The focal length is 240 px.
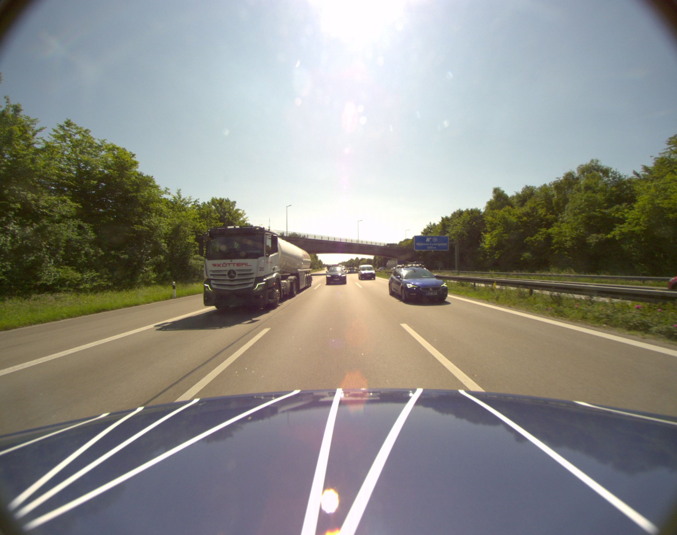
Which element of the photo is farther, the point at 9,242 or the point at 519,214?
the point at 519,214

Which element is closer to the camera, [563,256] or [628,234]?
[628,234]

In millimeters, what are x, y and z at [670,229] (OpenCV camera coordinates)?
(29461, -3646, 21166)

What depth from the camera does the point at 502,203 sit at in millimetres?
52684

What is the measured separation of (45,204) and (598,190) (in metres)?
53.3

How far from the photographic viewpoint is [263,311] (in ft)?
31.4

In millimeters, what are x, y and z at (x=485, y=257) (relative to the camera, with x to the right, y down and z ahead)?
(28975, -2543, 47429)

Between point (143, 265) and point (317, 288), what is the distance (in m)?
12.5

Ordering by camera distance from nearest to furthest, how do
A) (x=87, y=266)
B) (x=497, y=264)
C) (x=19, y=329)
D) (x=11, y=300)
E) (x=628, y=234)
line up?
1. (x=19, y=329)
2. (x=11, y=300)
3. (x=87, y=266)
4. (x=628, y=234)
5. (x=497, y=264)

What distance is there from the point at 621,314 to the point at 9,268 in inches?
843

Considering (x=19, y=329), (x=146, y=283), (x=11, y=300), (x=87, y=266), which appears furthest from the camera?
(x=146, y=283)

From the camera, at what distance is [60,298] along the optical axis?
1127 cm

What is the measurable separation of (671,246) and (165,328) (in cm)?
3892

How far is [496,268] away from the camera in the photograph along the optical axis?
146ft

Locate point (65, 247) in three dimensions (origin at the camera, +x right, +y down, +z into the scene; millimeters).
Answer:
(-13371, -1085, 11593)

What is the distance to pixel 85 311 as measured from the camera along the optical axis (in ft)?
32.3

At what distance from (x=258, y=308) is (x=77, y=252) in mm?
11287

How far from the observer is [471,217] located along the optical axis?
55.6m

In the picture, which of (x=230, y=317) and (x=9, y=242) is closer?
(x=230, y=317)

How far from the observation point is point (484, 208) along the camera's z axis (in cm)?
5838

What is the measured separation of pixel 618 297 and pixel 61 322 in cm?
1775

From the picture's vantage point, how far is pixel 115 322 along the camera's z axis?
27.8ft

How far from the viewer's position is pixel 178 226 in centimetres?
2179
